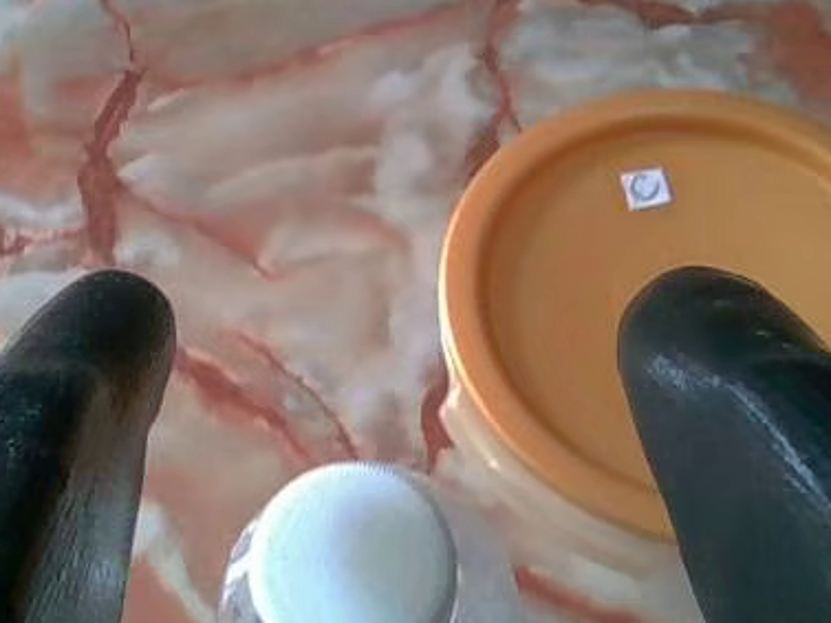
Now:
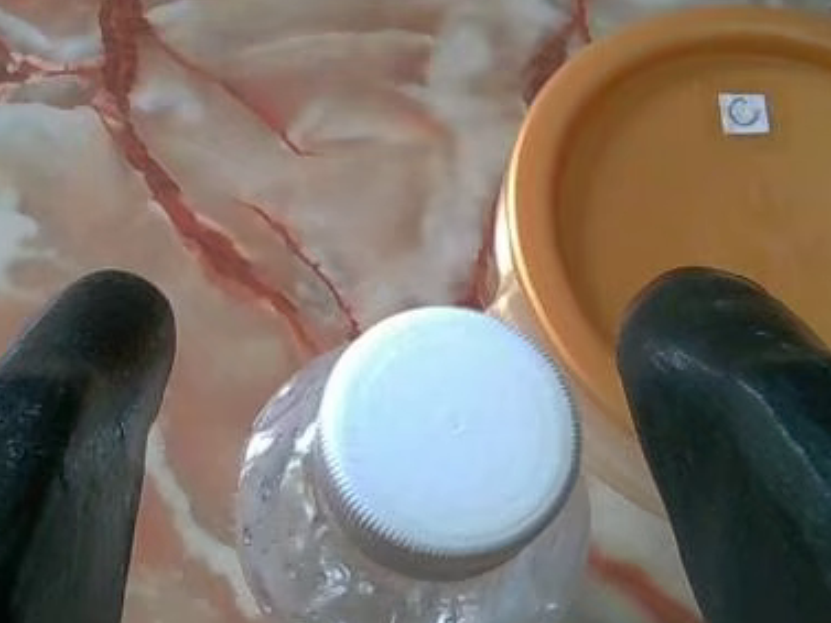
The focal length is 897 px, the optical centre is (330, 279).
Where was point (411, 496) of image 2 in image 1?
[324, 619]
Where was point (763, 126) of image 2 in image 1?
[664, 197]
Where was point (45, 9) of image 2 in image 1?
[30, 185]
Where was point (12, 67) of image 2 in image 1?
[7, 242]
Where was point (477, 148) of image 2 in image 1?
[429, 244]
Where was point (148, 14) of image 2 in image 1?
[120, 172]
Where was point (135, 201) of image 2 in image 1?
hidden
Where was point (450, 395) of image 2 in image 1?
[348, 530]
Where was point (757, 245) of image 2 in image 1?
hidden
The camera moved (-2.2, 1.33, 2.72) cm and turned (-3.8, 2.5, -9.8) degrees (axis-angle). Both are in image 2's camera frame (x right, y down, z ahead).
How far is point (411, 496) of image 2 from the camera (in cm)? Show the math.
In image 1: (324, 619)
Lens distortion: small
Corrected for the turn = (324, 619) rotated by (3.8, -2.5, 9.8) degrees = (234, 544)
Parallax in x = 234 - 411 = -177 px
Pixels from centre = 234 - 330 = -96 px
Depth = (focal length * move right - pixels from centre * move ahead) / parallax = (897 * (-2.2) - (-96) * 2.72) / (-177) = (-1973.4 - (-261.12)) / (-177) = -1712.28 / (-177) = 9.7 cm
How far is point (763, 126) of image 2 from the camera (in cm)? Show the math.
In image 1: (664, 197)
Lens distortion: small
Corrected for the turn = (664, 197) rotated by (3.8, -2.5, 9.8) degrees = (636, 193)
Parallax in x = 636 - 763 = -127 px
Pixels from centre = 636 - 330 = 306 px
Depth = (focal length * move right - pixels from centre * move ahead) / parallax = (897 * (-2.2) - 306 * 2.72) / (-127) = (-1973.4 - 832.32) / (-127) = -2805.72 / (-127) = 22.1 cm
